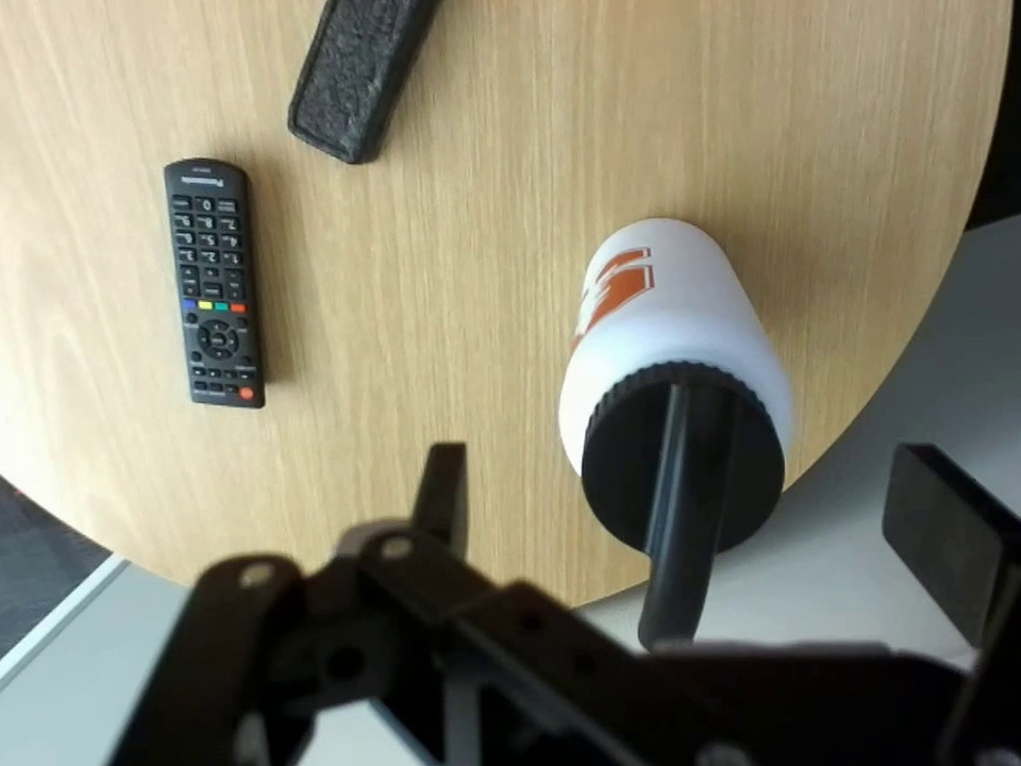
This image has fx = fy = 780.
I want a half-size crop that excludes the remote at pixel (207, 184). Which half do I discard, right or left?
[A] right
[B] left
[B]
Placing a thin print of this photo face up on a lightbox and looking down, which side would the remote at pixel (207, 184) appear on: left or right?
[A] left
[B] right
[A]
